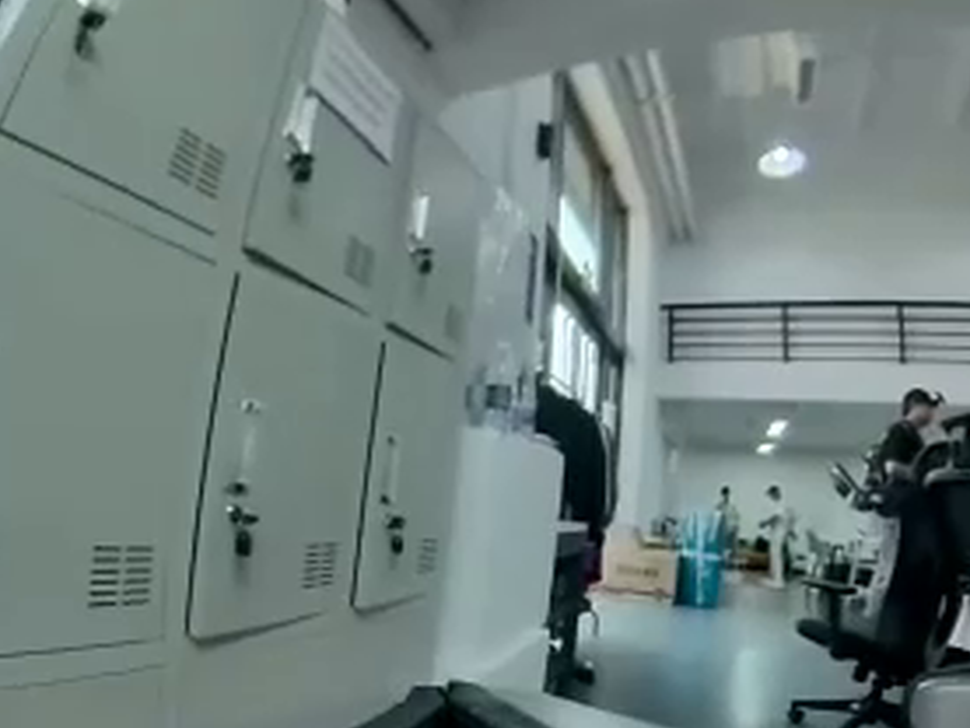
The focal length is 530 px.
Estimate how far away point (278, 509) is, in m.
0.65
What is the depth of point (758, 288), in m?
5.21
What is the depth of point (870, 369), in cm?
470.7
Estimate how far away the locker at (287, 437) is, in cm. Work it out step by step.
Actual size ≈ 44.3 cm
Endpoints: (265, 626), (306, 289)
Size in the image = √((306 - 265)² + (626 - 289)²) = 339 px
Distance = focal length × actual size / size in the image = 530 × 44.3 / 339 = 69.3 cm
